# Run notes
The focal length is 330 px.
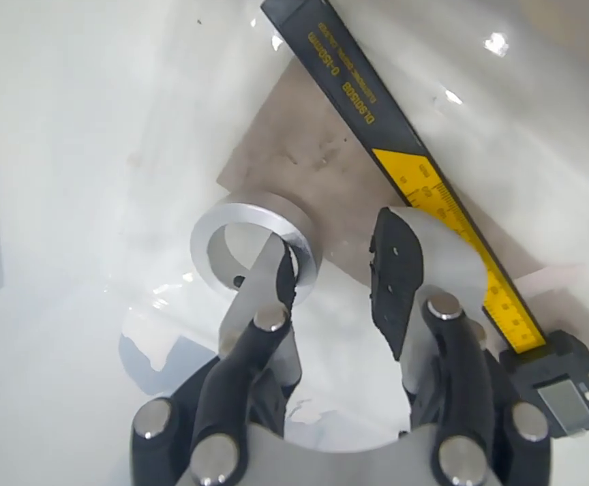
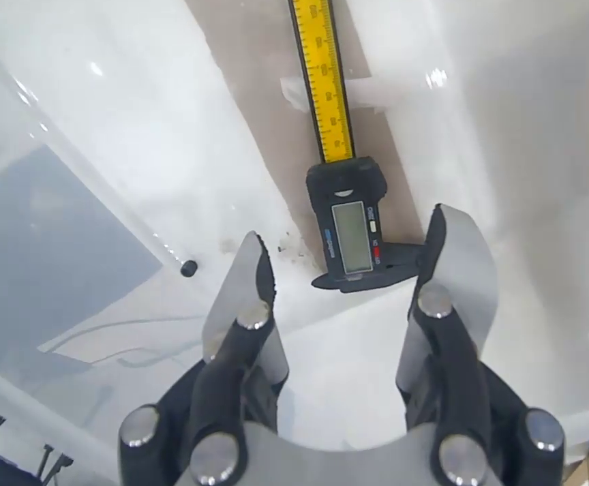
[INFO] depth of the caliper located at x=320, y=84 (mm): 127
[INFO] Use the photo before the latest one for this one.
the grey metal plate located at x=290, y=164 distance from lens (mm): 117
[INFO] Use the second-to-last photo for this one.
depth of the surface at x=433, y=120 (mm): 95
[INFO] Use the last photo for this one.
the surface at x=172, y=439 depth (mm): 71
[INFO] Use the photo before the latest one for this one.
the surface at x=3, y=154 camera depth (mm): 149
